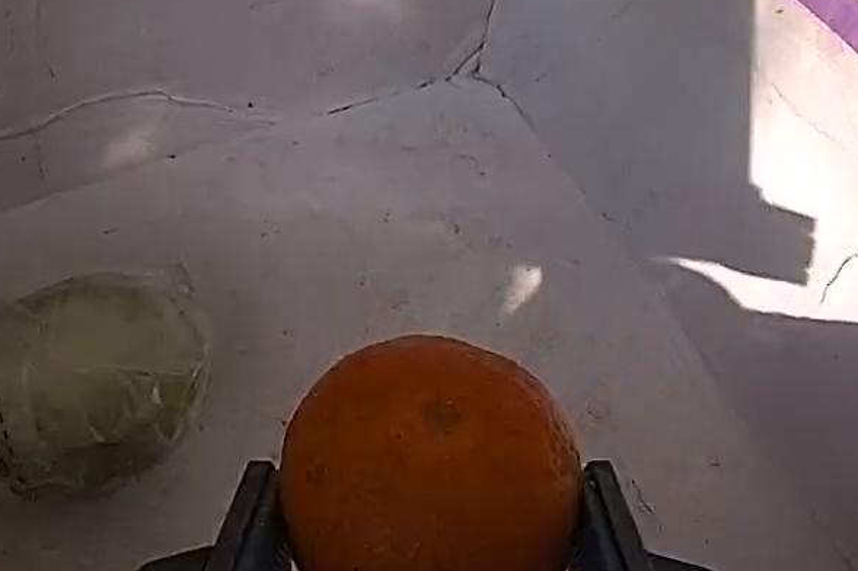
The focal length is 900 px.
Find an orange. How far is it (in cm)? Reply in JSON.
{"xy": [426, 488], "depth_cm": 10.6}
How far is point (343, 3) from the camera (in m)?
0.278
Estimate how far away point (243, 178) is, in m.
0.289
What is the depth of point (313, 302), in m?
0.263
